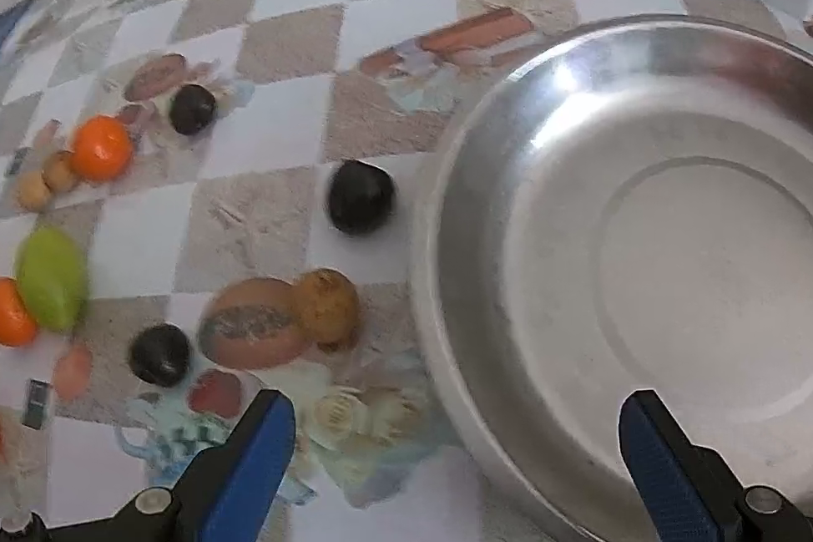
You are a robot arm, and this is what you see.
Operator: After releasing the small dark fruit @ 361,199, which way in the camera image should the wrist move to get to the green mango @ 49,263, left or right?
Robot: Left
Operator: Nudging the green mango so it sits further from the image's vertical centre line means moving it which way, left or right?
Robot: Left
